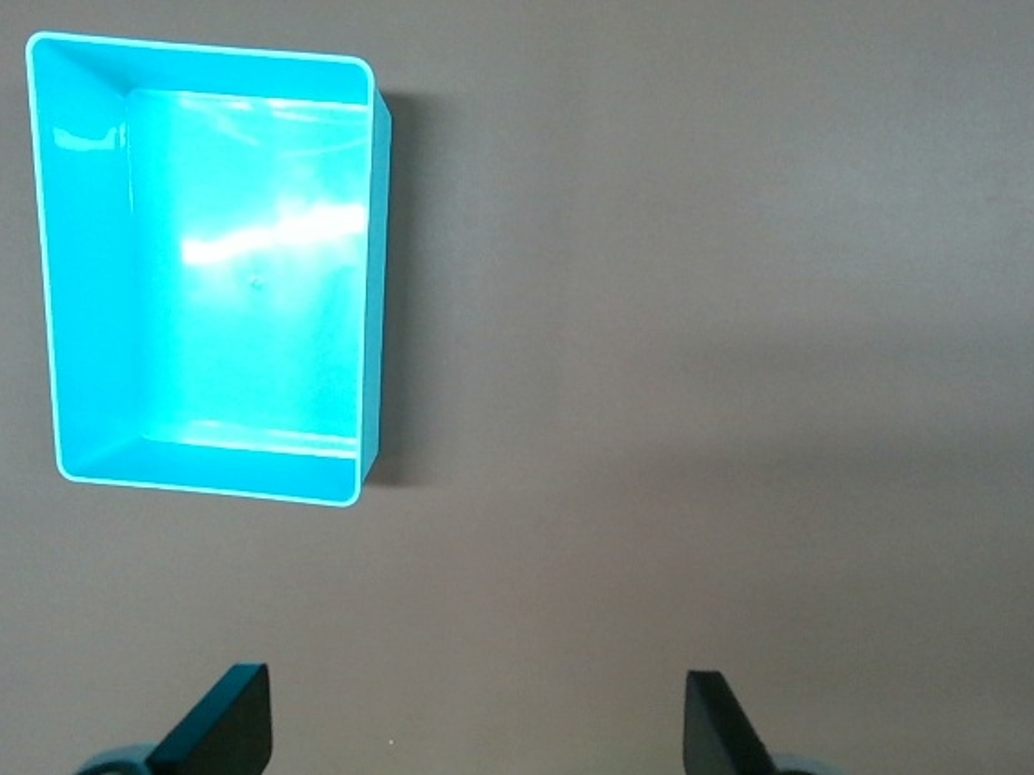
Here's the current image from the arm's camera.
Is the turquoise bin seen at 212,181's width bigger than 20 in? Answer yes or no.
No
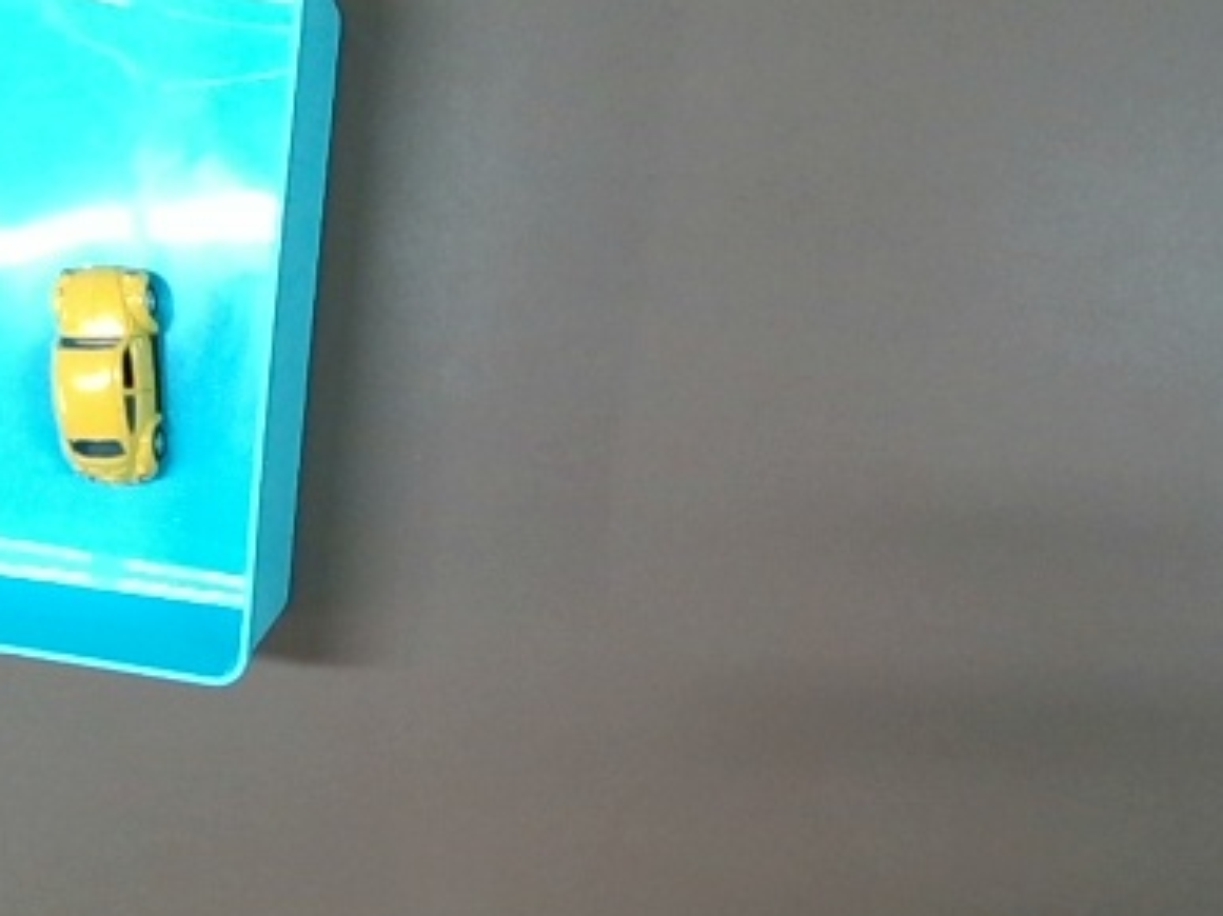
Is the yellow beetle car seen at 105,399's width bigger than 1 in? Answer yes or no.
Yes
